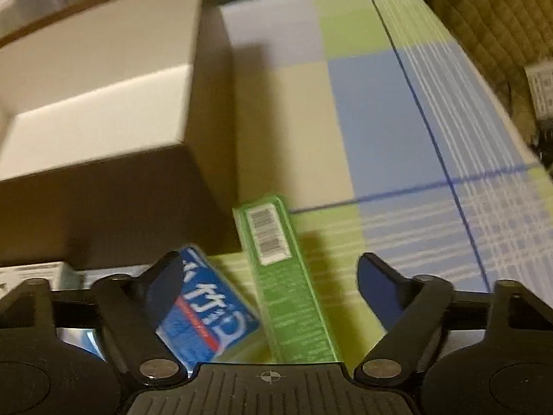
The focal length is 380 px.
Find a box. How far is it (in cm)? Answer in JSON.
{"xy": [80, 141], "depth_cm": 38.2}
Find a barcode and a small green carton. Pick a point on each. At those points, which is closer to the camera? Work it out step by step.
Barcode: pixel (264, 221), depth ≈ 21.9 cm
Small green carton: pixel (295, 322), depth ≈ 17.8 cm
Compare the depths: 17.8 < 21.9
Closer: small green carton
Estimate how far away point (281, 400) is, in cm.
5.1
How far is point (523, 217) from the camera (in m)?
0.24
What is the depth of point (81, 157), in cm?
36.7
